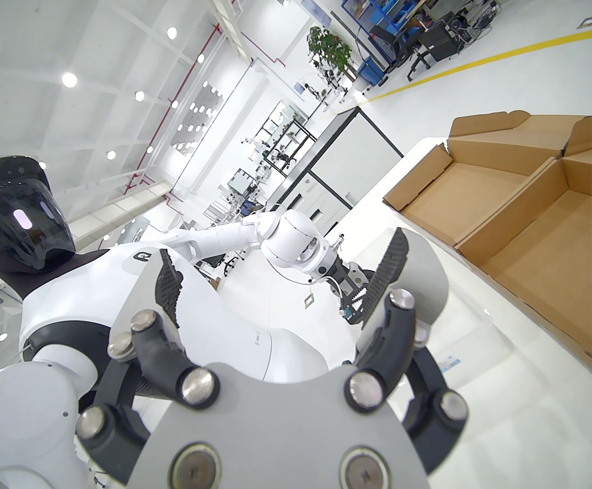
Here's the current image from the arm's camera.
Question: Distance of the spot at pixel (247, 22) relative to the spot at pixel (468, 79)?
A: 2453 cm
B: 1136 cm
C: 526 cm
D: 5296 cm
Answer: C: 526 cm

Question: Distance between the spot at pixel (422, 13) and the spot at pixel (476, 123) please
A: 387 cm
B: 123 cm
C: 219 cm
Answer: A: 387 cm

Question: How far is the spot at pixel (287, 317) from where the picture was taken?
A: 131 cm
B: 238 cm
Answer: B: 238 cm

